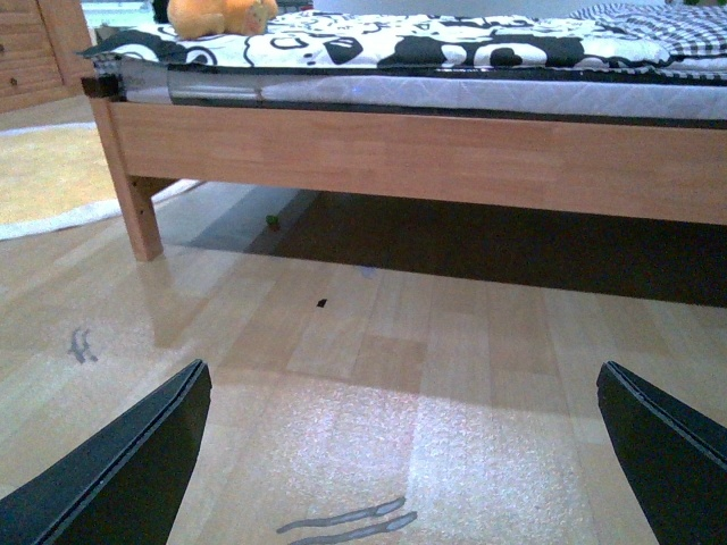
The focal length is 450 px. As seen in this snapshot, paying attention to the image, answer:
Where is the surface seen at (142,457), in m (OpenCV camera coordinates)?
(-0.037, 0.030, 0.075)

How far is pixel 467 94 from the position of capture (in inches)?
33.35

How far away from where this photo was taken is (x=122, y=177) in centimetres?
106.4

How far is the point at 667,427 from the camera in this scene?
0.079m

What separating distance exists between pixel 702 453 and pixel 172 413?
0.298ft

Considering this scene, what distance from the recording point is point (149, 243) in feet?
3.814

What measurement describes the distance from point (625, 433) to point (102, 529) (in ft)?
0.312

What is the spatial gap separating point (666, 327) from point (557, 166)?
0.418 m

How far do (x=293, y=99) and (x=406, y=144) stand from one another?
0.249 metres

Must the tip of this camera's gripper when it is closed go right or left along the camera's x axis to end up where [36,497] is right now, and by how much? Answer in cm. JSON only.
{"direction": "left", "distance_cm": 5.3}

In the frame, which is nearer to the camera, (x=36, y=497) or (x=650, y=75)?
(x=36, y=497)

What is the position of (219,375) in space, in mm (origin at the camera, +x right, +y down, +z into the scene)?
(-265, 180, 830)

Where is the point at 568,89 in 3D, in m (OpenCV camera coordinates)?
(0.370, -0.341, 0.810)

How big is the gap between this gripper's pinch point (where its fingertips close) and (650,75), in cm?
92.3

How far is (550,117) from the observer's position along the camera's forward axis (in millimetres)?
839

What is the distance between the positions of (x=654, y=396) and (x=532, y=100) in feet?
2.823

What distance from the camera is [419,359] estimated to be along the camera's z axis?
2.845 ft

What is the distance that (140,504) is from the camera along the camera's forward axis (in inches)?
2.96

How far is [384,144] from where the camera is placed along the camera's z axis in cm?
90.5

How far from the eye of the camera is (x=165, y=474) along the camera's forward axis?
0.082 m

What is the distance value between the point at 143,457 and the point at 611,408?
9.2 centimetres
